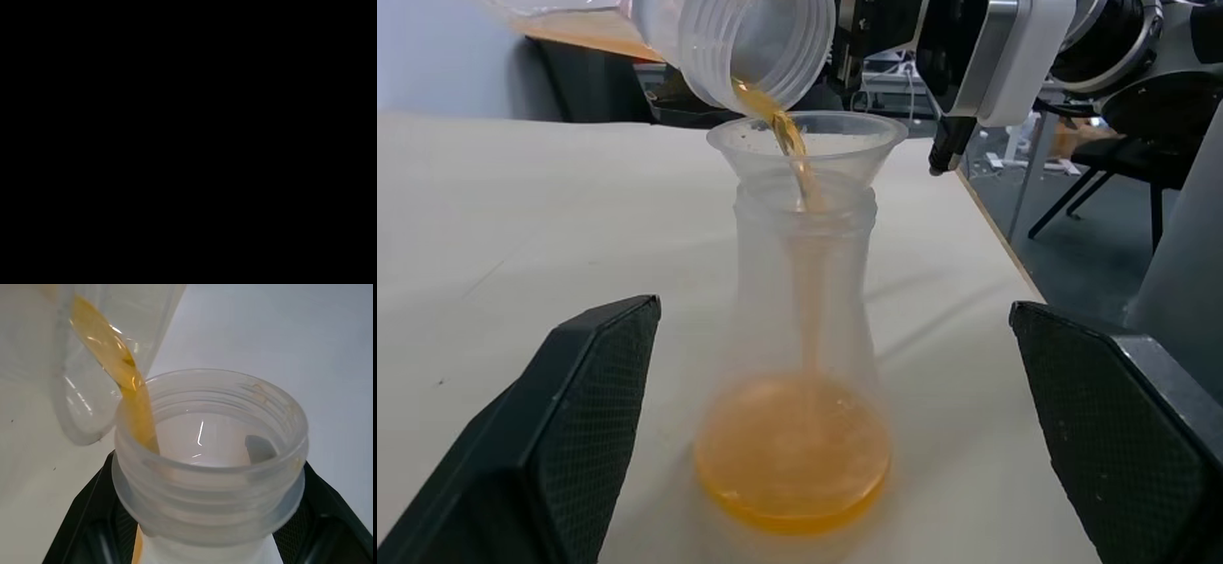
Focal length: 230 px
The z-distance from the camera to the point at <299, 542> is 6.5 cm.
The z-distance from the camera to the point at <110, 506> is 6.1 cm.
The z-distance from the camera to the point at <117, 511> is 6.3 cm.
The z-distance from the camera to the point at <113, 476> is 6.8 cm.
